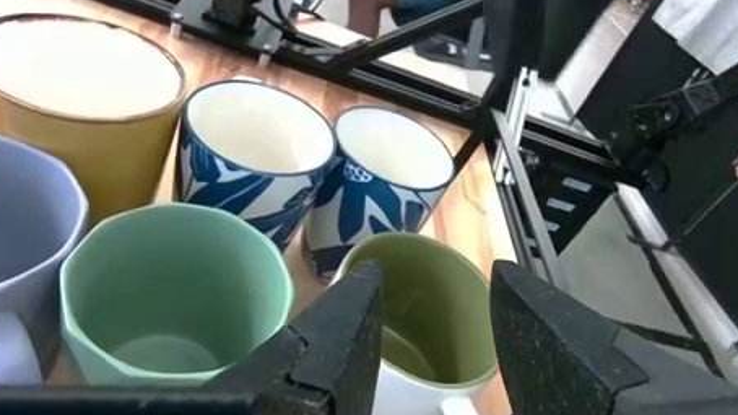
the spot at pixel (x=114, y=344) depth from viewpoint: 28 centimeters
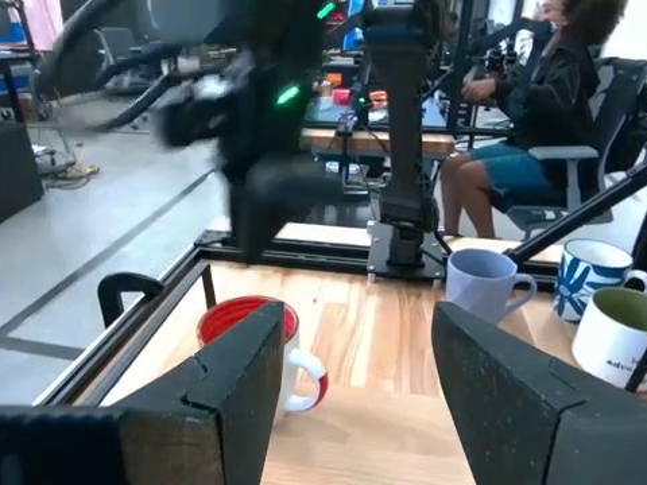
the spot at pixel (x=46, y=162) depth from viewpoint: 424 centimeters
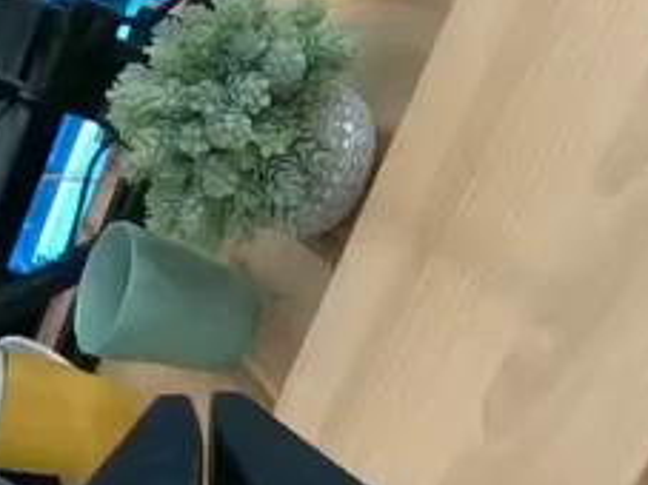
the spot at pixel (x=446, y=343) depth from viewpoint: 39 centimeters
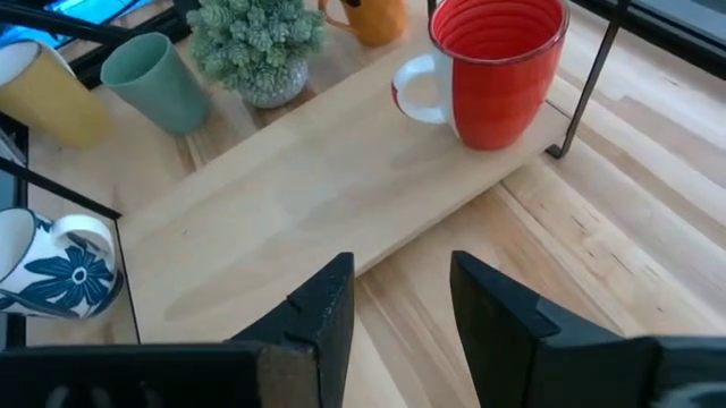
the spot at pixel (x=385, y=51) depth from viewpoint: 47 centimeters
